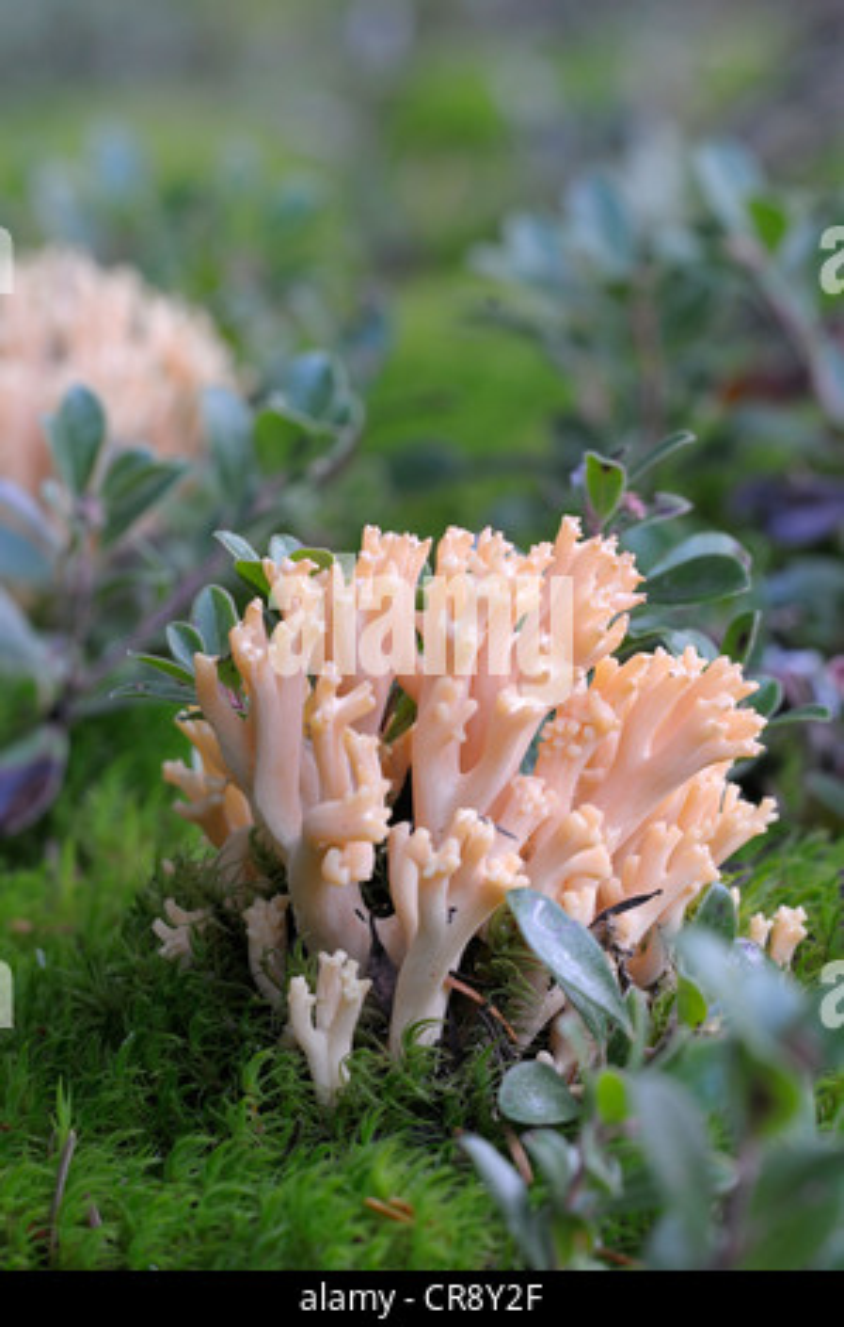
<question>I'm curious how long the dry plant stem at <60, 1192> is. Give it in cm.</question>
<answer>2.1 cm, roughly.</answer>
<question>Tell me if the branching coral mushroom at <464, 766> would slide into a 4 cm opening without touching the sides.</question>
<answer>No.</answer>
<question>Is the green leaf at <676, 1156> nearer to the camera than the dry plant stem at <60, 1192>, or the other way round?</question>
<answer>The green leaf, it seems.</answer>
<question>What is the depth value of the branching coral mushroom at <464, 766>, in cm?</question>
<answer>Somewhere near 37.1 cm.</answer>
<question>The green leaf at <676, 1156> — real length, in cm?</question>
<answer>Around 2.4 cm long.</answer>
